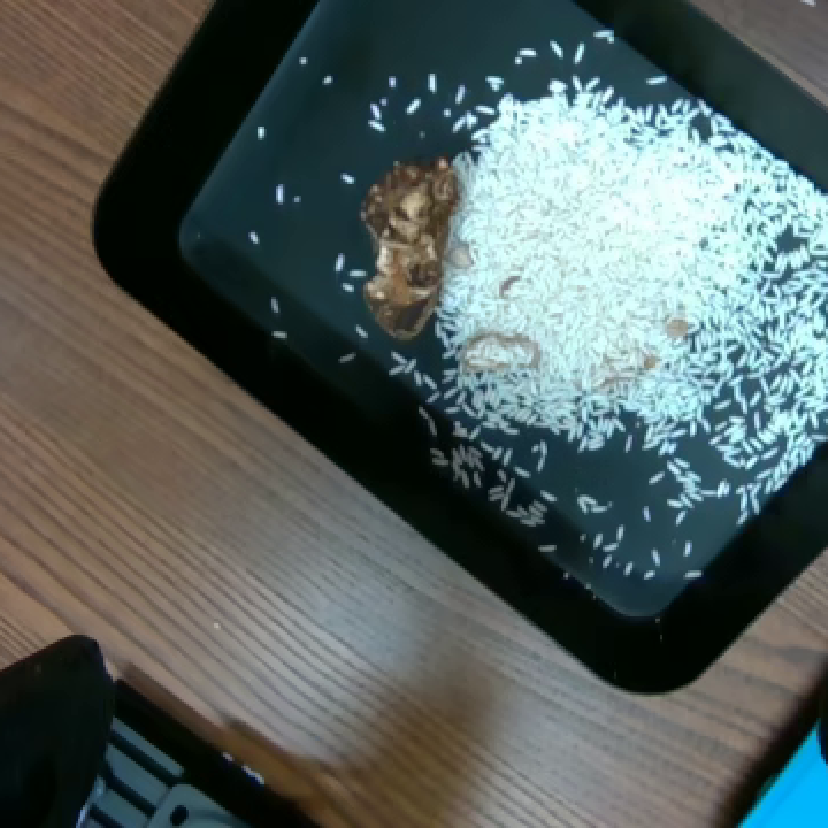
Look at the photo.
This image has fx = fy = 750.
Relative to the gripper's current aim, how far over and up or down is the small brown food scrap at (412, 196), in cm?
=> left 1.9 cm / up 2.7 cm
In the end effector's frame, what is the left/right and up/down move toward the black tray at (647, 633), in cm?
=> right 6.9 cm / down 13.0 cm
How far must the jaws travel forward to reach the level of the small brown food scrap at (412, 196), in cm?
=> 19.0 cm
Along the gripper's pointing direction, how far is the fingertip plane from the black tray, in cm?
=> 15.2 cm
